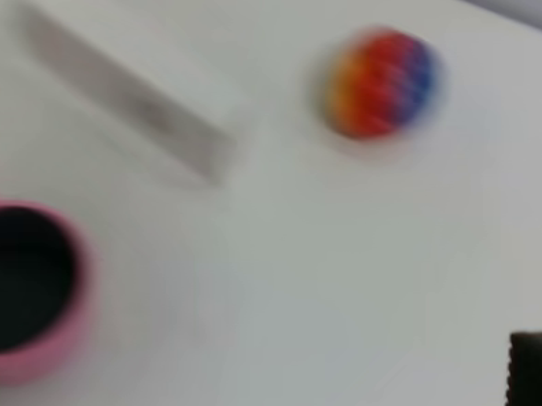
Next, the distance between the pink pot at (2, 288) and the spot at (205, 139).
13.4 cm
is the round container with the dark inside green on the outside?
no, it's pink
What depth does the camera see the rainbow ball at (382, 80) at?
47.2 cm
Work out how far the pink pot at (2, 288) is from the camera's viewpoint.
42.3 cm
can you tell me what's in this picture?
it's a blurry view of a pale surface with a multicoloured ball, a long white box-like object and a pink round container with a dark inside, plus a bit of something black at the right edge.
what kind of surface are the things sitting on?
they're on a plain white or pale grey surface.
